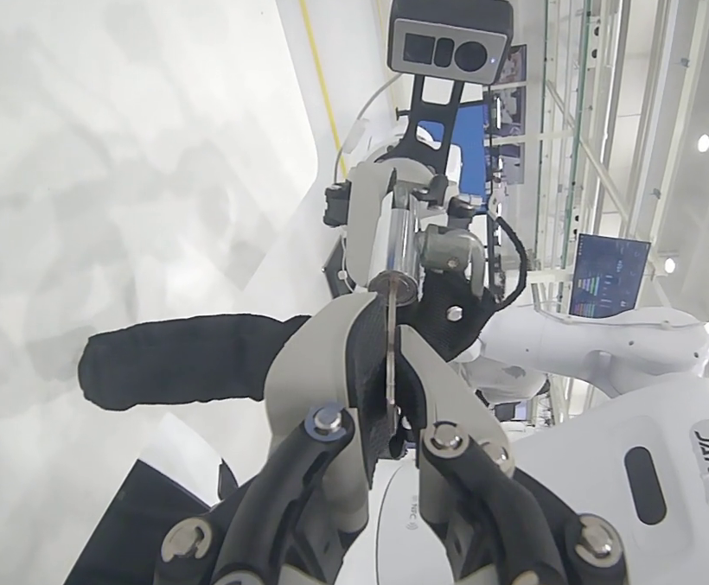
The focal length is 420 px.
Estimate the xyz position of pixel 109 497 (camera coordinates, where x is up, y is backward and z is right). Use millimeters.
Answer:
(-149, -297, -180)

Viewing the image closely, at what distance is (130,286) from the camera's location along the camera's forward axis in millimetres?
336

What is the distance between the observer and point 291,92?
25.09 inches

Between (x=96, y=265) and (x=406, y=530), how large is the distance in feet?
1.20

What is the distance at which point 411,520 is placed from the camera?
1.329 ft

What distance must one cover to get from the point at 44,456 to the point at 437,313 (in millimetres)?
259

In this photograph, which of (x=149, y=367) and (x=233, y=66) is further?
(x=233, y=66)

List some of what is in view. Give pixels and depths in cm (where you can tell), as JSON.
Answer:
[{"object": "silver lock cylinder", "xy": [439, 252], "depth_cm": 16.4}, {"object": "thin metal key", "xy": [392, 358]}]

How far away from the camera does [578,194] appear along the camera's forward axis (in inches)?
209.63

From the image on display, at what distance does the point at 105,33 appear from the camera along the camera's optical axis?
0.33 m

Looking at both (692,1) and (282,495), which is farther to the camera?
(692,1)

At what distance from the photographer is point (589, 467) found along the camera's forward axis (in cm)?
35.8

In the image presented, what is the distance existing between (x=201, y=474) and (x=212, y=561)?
1279 millimetres

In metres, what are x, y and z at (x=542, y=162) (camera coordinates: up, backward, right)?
(1.698, -5.327, 2.454)

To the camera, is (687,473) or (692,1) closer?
(687,473)

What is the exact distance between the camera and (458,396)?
9.8cm

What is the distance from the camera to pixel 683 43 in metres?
3.77

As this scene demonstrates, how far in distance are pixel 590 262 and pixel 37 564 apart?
176.15 inches
